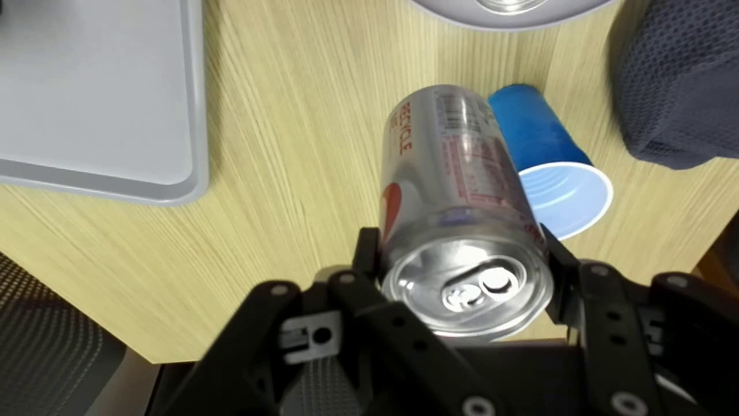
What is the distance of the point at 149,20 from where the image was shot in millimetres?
321

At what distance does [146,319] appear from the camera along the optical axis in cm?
69.0

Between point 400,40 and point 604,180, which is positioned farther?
point 400,40

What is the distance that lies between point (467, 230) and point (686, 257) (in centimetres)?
59.3

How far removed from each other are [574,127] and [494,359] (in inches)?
14.58

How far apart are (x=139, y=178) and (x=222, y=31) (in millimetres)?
202

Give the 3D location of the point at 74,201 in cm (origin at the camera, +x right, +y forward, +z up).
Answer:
(-33.8, 47.6, 0.1)

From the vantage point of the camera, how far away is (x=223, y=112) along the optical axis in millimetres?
388

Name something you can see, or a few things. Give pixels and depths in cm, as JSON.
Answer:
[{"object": "cylindrical silver metal can", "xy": [462, 199], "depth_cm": 13.6}, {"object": "tapered blue plastic cup", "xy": [546, 151], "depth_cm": 29.1}]

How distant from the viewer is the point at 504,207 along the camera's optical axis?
0.442 ft

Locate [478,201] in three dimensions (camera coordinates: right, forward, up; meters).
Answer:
(0.034, 0.134, 0.000)

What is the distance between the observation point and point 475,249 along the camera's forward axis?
0.13 m

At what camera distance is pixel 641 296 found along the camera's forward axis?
118 mm

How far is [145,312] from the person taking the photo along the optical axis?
66.9 cm

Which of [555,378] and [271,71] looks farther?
[271,71]

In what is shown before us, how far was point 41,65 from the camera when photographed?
0.35m

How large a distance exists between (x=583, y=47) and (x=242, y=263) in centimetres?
46.5

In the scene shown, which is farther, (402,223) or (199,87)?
(199,87)
